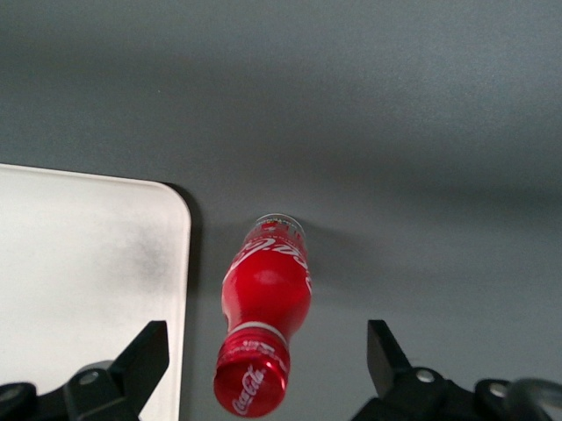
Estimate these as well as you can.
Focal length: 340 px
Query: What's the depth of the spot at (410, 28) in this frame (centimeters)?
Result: Estimated at 27 centimeters.
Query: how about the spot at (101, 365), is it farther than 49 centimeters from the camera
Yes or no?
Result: No.
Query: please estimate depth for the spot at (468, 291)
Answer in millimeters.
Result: Its depth is about 307 millimeters.
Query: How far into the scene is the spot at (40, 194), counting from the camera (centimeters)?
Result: 29 centimeters or so.
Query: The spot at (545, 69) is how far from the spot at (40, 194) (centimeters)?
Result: approx 44 centimeters
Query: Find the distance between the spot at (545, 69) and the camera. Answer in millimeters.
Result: Maybe 272 millimeters.
